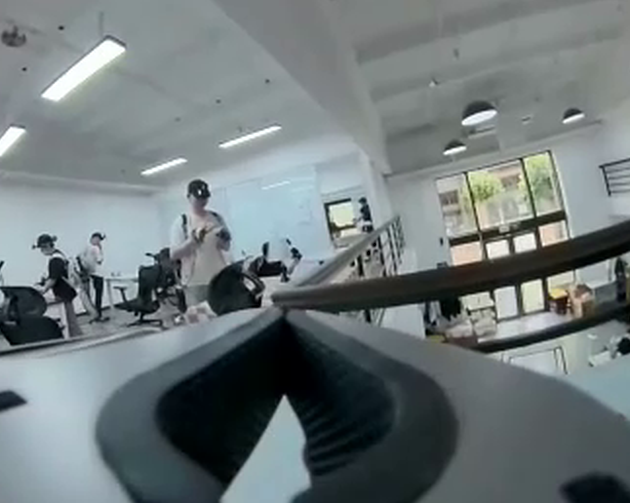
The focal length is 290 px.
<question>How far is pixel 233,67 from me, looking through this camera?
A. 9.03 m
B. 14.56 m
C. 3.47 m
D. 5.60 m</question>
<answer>C</answer>
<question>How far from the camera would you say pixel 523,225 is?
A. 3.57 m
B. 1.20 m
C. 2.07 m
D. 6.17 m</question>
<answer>D</answer>
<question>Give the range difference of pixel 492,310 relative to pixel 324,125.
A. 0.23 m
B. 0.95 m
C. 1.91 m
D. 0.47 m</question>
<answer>C</answer>
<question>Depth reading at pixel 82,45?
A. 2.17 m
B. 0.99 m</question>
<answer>A</answer>
